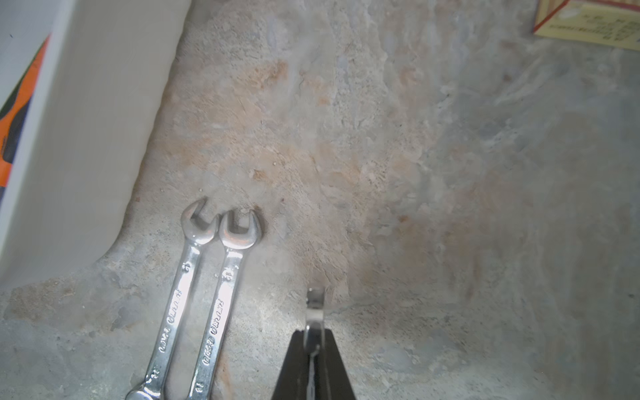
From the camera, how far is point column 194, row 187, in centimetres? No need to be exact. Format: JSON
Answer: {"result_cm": 15}
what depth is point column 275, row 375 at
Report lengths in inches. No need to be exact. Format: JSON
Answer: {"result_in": 6}
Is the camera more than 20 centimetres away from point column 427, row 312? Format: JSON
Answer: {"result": false}
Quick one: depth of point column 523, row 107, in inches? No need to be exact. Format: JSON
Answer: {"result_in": 5}
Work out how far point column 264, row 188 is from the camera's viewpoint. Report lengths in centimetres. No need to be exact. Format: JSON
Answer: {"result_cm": 15}
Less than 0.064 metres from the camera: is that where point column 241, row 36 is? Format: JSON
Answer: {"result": false}
